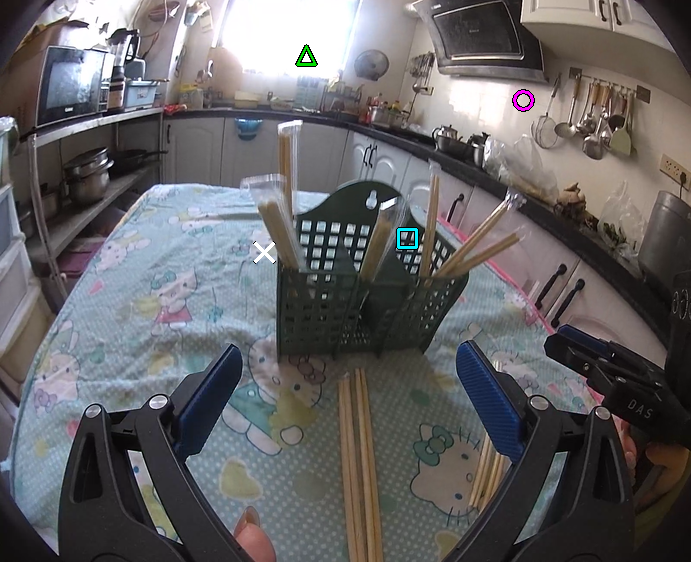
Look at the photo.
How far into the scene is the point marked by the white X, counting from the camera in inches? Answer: 15.7 inches
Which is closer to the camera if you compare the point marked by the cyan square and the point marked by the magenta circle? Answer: the point marked by the cyan square
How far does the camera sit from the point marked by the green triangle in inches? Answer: 65.1 inches
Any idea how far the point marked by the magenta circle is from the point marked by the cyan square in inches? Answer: 52.1 inches
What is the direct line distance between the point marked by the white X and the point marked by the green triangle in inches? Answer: 87.4 inches
